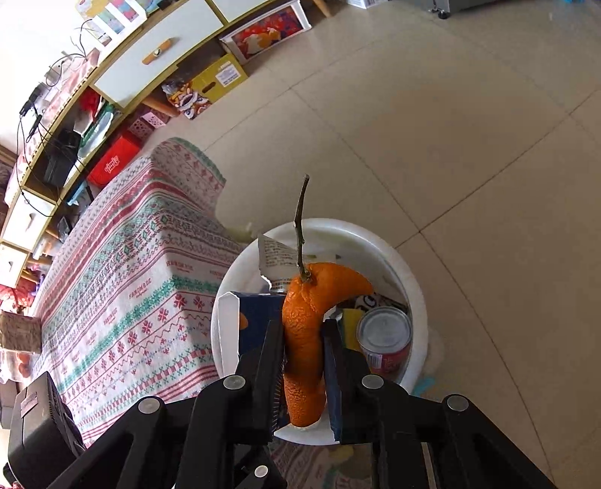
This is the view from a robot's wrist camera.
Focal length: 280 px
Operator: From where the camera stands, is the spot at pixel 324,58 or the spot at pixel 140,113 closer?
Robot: the spot at pixel 324,58
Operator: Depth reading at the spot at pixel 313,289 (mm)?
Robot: 98 mm
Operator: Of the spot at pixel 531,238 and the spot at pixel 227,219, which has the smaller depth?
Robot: the spot at pixel 531,238
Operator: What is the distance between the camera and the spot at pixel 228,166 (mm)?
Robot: 742 mm
